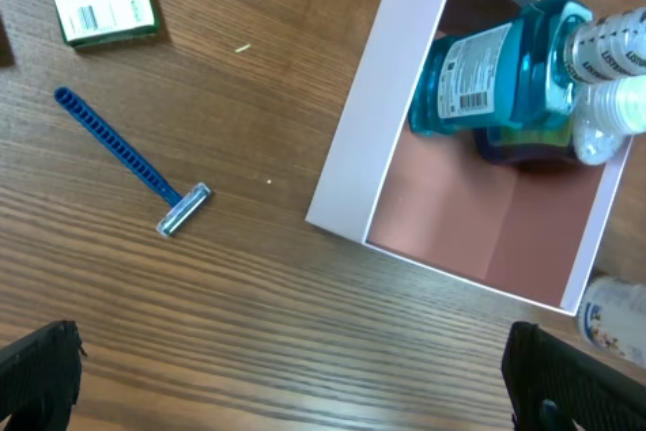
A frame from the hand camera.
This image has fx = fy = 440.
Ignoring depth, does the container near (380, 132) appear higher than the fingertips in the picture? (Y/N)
Y.
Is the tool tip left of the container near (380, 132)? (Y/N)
Y
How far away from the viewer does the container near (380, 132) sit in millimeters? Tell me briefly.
The container near (380, 132) is at a depth of 279 millimeters.
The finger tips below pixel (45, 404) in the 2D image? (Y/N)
N.
